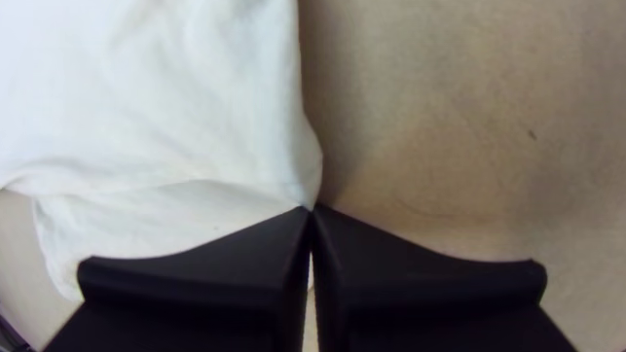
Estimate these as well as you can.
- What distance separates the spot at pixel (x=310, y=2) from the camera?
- 9.9 cm.
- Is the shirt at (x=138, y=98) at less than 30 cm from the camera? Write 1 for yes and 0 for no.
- 1
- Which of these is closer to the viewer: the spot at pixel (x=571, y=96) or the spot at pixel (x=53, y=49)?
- The spot at pixel (x=571, y=96).
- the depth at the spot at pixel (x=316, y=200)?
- 11.4 cm.
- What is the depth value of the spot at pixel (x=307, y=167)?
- 10.9 cm.
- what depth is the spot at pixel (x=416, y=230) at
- 10.9 cm.
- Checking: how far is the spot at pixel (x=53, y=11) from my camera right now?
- 13.8 cm.
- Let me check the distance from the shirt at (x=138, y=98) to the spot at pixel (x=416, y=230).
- 12.0 cm.
